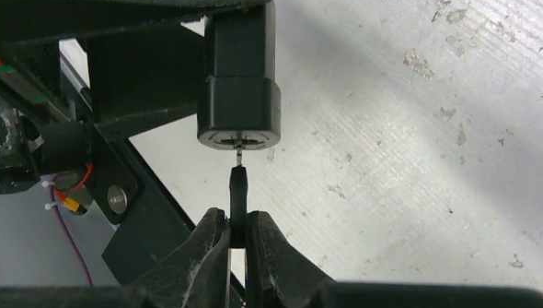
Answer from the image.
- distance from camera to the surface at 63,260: 20in.
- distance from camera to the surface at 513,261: 9in.
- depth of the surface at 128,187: 16in.
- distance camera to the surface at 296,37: 11in.
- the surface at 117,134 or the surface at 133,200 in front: The surface at 117,134.
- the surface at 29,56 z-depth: 5in.
